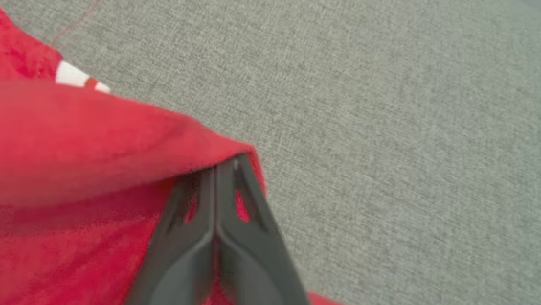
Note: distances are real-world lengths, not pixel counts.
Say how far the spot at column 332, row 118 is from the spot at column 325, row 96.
10 mm.

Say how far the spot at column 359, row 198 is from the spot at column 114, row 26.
106 mm.

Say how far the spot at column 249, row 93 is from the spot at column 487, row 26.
145 mm.

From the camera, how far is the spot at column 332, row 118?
180 mm.

